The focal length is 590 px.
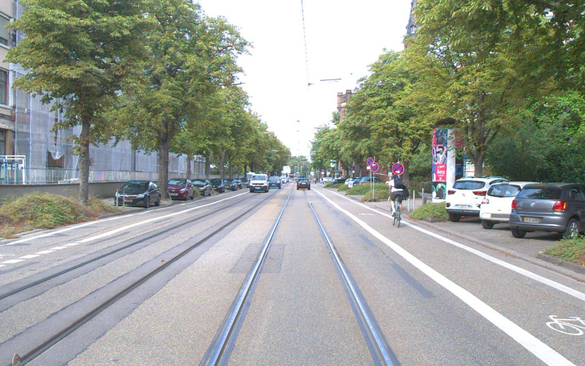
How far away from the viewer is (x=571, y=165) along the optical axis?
2586cm

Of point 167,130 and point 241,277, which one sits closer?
point 241,277

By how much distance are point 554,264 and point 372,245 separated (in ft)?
13.3

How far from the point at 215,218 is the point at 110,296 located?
48.8ft

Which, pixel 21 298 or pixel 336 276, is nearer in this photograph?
pixel 21 298

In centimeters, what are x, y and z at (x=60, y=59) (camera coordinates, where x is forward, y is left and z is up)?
(2202, 857, 437)

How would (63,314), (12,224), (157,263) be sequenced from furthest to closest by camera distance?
(12,224) → (157,263) → (63,314)

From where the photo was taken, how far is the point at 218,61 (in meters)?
36.3

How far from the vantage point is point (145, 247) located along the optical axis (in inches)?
505

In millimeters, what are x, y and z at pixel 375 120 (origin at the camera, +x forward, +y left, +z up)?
(42156, -5934, 4273)

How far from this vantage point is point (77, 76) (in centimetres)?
2120

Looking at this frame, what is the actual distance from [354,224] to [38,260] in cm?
1101

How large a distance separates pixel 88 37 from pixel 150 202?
12053 mm

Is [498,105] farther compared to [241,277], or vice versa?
[498,105]

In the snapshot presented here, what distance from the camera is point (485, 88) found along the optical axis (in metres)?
23.6

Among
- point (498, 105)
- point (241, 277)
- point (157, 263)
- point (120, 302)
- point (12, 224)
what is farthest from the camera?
point (498, 105)

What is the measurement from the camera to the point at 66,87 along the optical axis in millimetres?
22698

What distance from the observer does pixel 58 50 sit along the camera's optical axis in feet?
70.6

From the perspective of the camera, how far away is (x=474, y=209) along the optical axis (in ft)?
69.2

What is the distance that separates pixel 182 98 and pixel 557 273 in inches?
1093

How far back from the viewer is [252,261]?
35.8ft

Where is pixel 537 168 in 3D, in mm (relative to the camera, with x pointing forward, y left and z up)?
(29087, -12174, 707)

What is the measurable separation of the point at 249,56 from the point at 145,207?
37.6 feet
